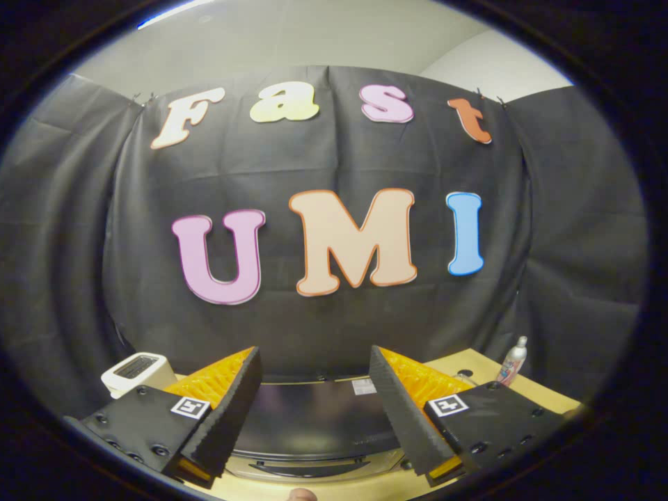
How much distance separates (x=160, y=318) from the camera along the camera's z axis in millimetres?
550

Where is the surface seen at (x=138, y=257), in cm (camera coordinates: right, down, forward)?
(-62.5, 1.8, 53.5)

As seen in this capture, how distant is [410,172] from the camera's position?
625mm

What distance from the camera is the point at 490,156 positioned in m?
0.680

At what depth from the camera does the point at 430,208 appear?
2.092 feet

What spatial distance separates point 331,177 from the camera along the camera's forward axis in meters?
0.594

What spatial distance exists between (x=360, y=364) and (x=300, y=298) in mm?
325

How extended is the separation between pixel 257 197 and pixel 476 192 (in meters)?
0.721

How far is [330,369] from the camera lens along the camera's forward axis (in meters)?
0.629

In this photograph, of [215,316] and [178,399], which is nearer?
[178,399]

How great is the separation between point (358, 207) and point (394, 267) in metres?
0.215

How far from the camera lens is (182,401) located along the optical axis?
0.175 ft

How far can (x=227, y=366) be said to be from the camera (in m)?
0.101

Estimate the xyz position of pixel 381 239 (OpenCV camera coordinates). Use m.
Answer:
(0.130, -0.036, 0.614)

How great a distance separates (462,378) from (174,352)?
0.956 meters

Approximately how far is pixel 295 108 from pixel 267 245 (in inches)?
19.94

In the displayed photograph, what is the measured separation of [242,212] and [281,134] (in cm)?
29.0

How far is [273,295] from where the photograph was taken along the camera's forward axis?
59.2 cm

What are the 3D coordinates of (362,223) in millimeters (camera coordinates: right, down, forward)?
(78, -83, 605)

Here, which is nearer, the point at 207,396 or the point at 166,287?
the point at 207,396
